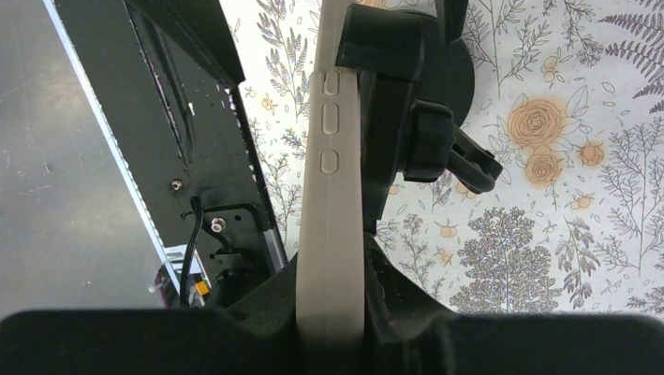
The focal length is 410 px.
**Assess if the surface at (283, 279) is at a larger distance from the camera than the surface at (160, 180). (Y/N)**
N

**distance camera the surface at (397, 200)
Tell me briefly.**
Looks like 0.366 m.

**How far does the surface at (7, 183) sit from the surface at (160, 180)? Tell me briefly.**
About 0.165 m.

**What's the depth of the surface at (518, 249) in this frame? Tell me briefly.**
Somewhere near 0.373 m.

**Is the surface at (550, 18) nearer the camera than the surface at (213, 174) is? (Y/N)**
Y

